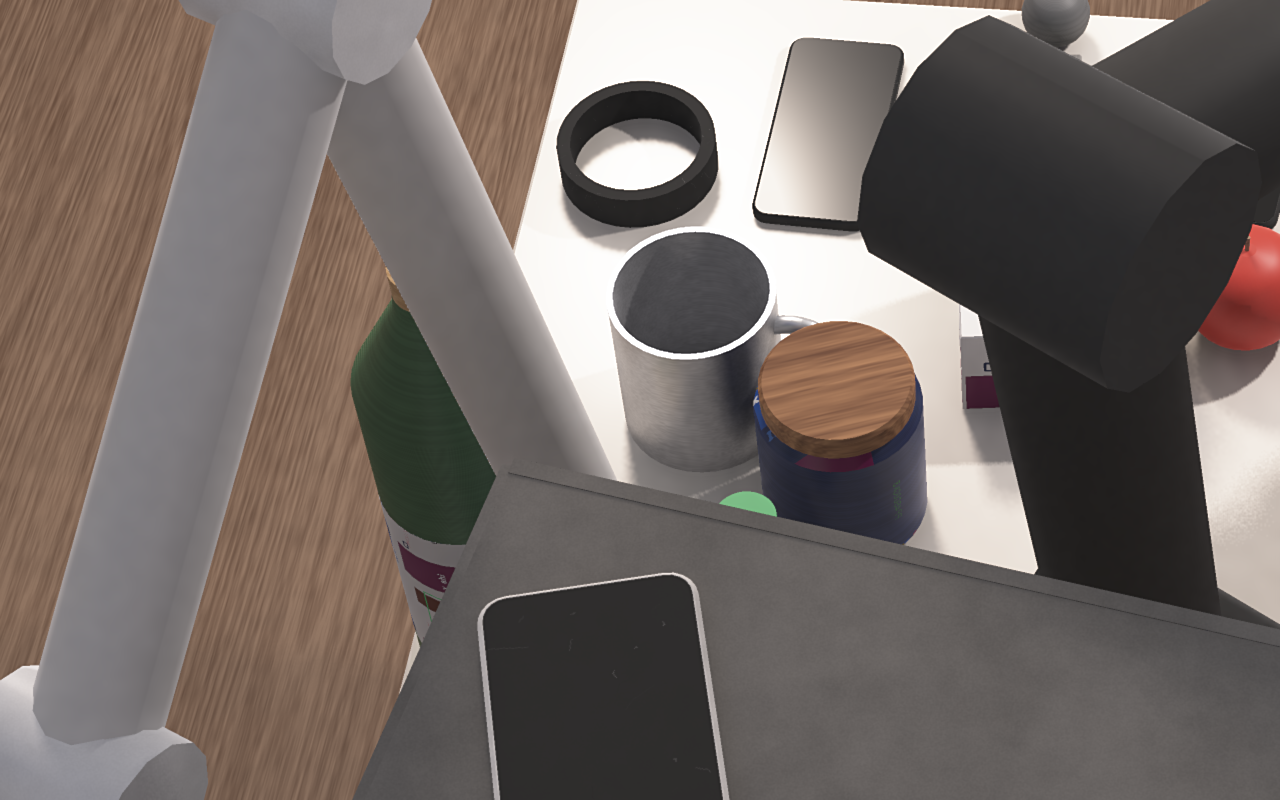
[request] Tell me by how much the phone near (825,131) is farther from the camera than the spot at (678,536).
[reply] 0.77 m.
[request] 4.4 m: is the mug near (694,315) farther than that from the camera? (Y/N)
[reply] N.
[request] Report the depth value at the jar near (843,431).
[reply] 1.66 m.
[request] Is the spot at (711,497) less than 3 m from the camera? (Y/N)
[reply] Y.
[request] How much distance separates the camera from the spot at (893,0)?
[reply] 2.96 m.
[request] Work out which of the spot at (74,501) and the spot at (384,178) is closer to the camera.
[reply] The spot at (384,178).
